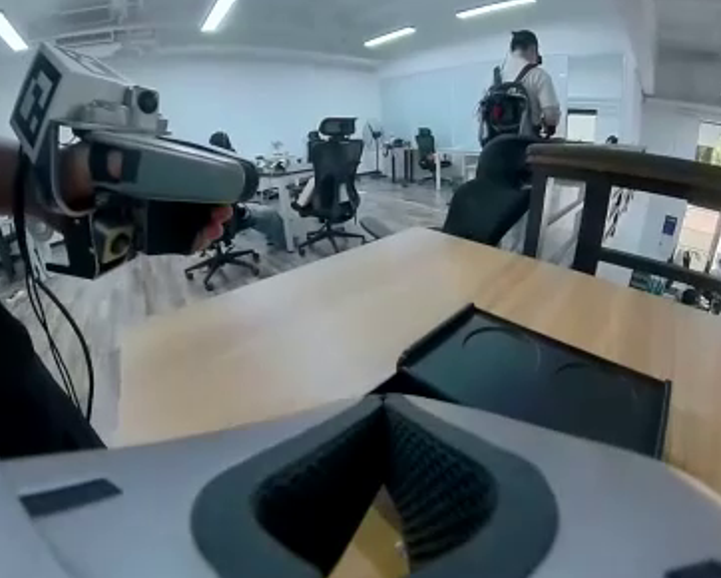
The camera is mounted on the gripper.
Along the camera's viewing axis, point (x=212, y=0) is 3.05 metres out.
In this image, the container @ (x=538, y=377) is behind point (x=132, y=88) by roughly 0.10 metres.
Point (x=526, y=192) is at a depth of 1.00 metres.
